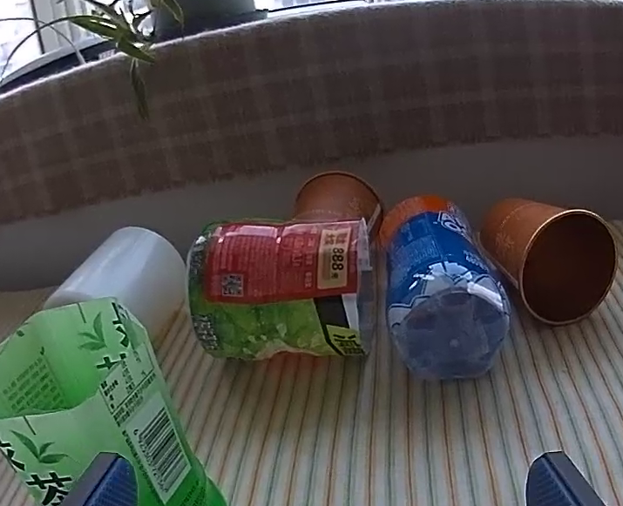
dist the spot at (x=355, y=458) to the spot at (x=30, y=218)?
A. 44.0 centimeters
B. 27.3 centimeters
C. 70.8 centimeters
A. 44.0 centimeters

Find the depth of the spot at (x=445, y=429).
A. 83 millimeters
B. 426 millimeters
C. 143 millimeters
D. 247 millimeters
D. 247 millimeters

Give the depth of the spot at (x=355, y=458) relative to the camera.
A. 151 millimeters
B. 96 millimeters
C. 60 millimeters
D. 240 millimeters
D. 240 millimeters

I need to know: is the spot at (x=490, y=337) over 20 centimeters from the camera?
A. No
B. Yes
B. Yes

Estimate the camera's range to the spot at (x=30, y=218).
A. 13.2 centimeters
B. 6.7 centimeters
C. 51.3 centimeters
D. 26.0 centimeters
C. 51.3 centimeters

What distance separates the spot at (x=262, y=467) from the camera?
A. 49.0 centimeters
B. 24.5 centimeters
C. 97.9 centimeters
B. 24.5 centimeters

